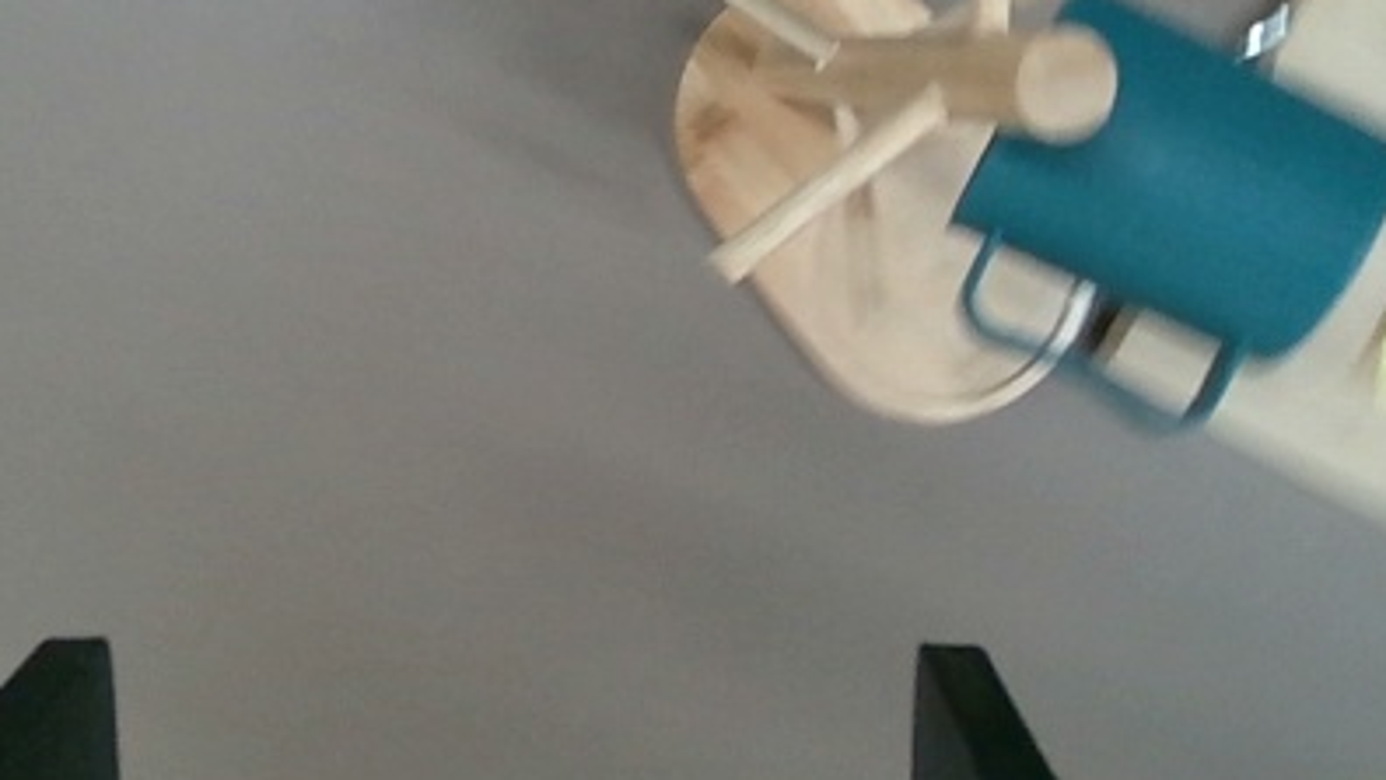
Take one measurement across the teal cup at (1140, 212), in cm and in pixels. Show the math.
Real size ≈ 9.6 cm
Edge pixels: (996, 136), (1324, 310)
Size in the image = √((1324 − 996)² + (310 − 136)²) = 371 px
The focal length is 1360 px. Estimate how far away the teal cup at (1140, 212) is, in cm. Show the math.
Depth = focal length × real size / size in the image = 1360 × 9.6 / 371 = 35.2 cm
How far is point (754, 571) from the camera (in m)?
0.616
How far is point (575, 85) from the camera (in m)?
0.583
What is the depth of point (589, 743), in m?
0.619
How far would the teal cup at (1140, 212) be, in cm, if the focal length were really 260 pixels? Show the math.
Depth = focal length × real size / size in the image = 260 × 9.6 / 371 = 6.7 cm
